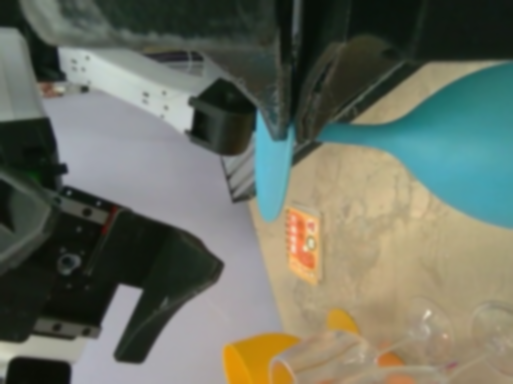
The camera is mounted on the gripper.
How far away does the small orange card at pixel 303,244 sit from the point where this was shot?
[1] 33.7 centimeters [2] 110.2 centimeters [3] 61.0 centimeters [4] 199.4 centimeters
[3]

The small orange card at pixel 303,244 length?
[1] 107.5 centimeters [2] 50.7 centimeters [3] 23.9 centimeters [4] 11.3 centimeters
[4]

